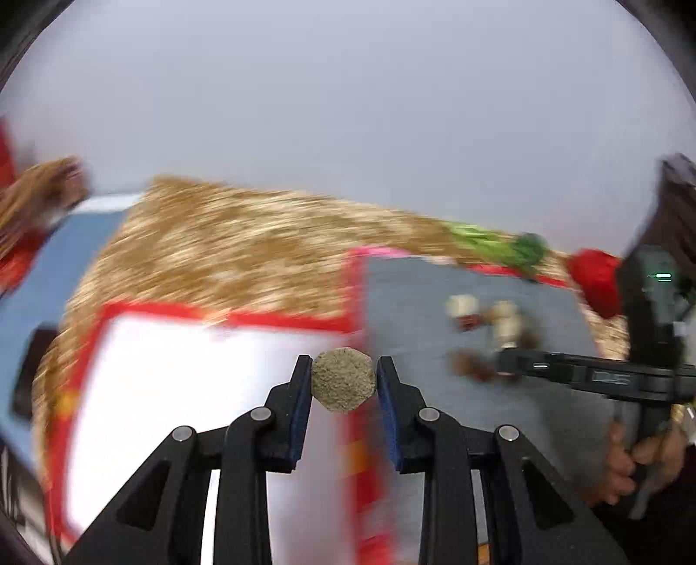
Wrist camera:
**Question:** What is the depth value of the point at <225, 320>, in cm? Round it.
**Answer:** 23 cm

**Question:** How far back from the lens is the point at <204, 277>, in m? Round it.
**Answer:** 0.28 m

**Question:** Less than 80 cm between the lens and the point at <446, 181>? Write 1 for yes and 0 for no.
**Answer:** 1

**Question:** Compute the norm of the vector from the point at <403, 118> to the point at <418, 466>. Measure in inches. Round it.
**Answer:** 16 in

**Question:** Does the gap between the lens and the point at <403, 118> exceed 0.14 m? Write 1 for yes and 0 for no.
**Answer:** 1

